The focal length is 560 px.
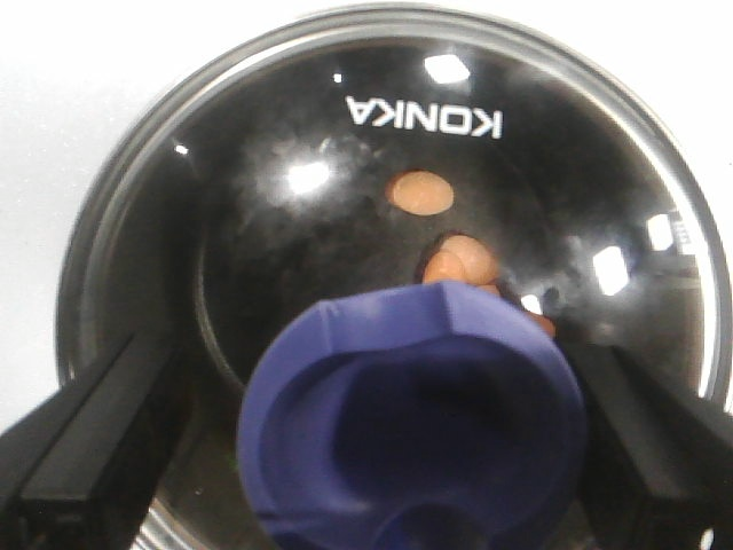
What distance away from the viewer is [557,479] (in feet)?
0.283

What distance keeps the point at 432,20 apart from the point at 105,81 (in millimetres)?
159

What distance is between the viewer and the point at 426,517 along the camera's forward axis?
8.8 cm

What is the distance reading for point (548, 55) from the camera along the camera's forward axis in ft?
0.438

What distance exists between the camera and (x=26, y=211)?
0.243 meters

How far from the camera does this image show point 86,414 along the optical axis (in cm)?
7.8

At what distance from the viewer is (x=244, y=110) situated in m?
0.155

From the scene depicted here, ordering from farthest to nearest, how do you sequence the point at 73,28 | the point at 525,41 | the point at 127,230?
the point at 73,28 → the point at 127,230 → the point at 525,41

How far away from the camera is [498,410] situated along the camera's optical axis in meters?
0.090

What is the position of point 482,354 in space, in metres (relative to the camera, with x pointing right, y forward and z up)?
(0.018, 0.086, -0.016)

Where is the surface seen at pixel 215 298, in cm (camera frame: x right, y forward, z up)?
(-6.2, 23.2, -2.0)

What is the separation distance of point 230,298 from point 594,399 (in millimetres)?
171

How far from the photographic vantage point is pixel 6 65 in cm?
23.4

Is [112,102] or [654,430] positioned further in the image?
[112,102]

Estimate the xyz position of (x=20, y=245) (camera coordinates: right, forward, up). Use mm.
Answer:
(-150, 245, 2)

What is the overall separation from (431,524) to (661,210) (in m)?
0.103

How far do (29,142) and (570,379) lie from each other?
0.787ft

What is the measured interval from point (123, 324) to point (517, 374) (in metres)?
0.123

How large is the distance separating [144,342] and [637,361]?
3.29 inches

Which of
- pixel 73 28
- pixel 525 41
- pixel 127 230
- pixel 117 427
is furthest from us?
pixel 73 28

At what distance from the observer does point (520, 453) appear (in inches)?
3.50

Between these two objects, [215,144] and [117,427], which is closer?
[117,427]

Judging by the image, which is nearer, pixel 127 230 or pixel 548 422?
pixel 548 422
